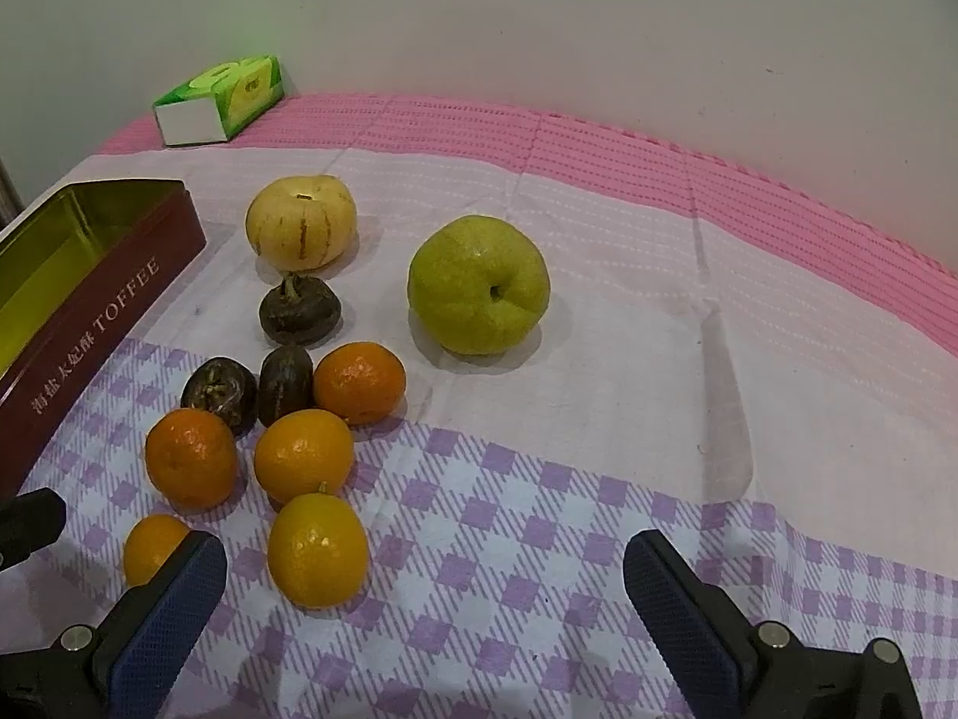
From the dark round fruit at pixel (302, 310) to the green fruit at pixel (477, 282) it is 0.082 m.
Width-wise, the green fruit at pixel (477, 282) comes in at 0.058 m.
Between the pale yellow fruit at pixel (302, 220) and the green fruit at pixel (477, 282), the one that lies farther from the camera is the pale yellow fruit.
